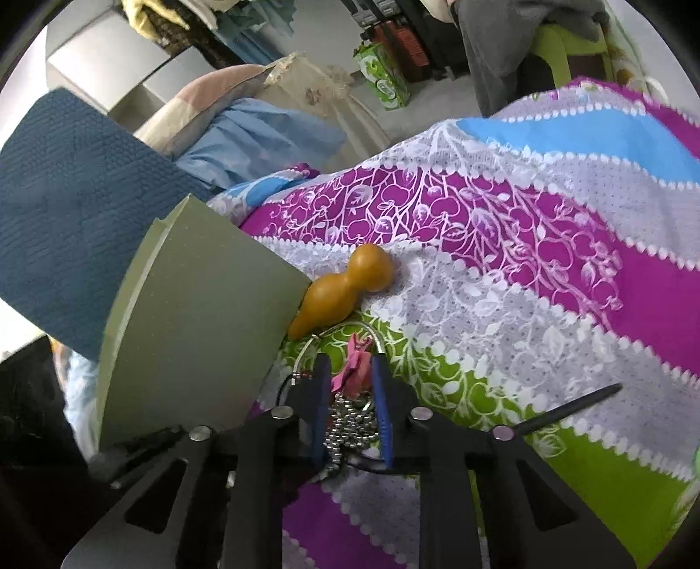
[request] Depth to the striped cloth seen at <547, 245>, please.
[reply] Depth: 11.4 centimetres.
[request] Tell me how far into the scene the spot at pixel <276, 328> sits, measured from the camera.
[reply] The camera is 18.5 centimetres from the spot at pixel <276, 328>.
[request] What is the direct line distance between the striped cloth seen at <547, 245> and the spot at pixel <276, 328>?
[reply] Straight line: 18.0 centimetres.
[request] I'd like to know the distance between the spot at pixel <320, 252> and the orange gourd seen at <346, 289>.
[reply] ~6.9 centimetres
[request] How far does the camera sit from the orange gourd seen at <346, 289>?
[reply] That's 15.2 centimetres.
